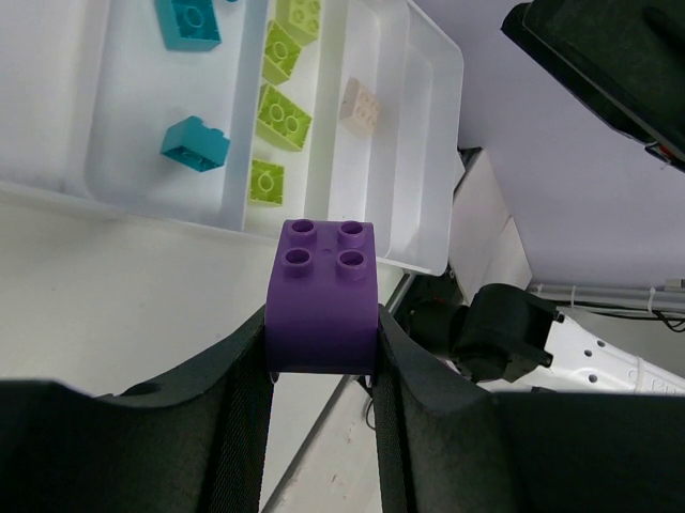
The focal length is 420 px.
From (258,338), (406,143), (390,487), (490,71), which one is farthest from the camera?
(490,71)

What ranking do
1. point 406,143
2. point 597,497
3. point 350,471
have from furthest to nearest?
point 406,143, point 350,471, point 597,497

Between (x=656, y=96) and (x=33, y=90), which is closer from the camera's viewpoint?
(x=656, y=96)

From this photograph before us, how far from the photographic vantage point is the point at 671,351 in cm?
84.4

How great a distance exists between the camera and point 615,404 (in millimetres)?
33

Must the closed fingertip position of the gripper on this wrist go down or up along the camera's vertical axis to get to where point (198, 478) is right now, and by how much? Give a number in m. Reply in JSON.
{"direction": "down", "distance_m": 0.017}

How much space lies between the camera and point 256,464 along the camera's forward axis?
0.11 m

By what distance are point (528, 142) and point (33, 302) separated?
567mm

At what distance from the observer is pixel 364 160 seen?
421 mm

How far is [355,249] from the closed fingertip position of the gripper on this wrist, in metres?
0.03

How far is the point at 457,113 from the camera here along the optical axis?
47.9cm

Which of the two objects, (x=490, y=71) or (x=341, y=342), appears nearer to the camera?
(x=341, y=342)

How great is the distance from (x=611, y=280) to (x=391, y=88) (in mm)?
503

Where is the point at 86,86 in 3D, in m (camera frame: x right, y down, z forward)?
(-0.153, -0.104, 0.248)

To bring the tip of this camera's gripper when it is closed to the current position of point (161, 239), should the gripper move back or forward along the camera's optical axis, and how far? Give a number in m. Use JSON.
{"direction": "forward", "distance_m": 0.134}

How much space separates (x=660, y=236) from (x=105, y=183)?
66.2cm

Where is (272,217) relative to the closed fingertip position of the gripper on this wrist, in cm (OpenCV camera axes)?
(-5.1, -5.2, 19.6)

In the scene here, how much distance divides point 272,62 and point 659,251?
1.928ft

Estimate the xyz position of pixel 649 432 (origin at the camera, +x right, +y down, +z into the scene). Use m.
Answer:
(0.024, 0.013, 0.032)

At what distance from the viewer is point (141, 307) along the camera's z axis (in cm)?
27.5

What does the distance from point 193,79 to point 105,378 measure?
20.9 centimetres

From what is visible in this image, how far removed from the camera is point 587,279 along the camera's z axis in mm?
695

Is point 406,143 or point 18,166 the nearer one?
point 18,166

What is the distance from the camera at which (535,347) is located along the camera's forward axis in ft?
1.20

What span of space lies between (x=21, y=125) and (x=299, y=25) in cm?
21.3

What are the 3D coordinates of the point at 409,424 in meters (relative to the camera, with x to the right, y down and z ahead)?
(0.010, 0.024, 0.062)

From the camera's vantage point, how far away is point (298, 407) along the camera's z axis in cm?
37.2
